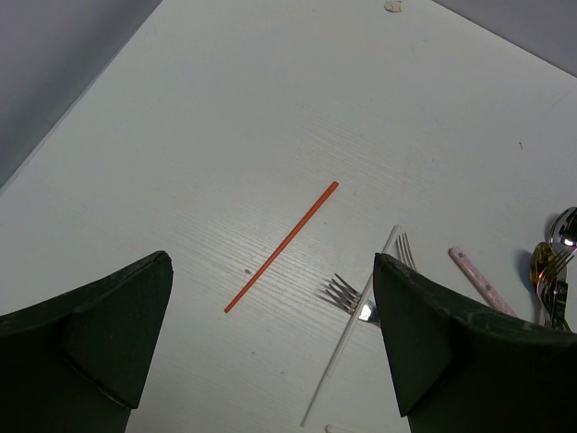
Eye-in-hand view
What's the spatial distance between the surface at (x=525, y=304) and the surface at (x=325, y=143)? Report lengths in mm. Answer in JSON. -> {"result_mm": 301}
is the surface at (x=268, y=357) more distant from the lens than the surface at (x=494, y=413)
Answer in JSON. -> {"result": true}
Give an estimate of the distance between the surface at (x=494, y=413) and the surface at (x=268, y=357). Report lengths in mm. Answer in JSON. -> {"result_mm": 308}
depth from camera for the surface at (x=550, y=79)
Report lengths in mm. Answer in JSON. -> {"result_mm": 536}
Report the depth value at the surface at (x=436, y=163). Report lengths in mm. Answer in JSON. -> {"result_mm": 456}
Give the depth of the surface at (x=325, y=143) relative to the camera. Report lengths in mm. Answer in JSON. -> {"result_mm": 434}
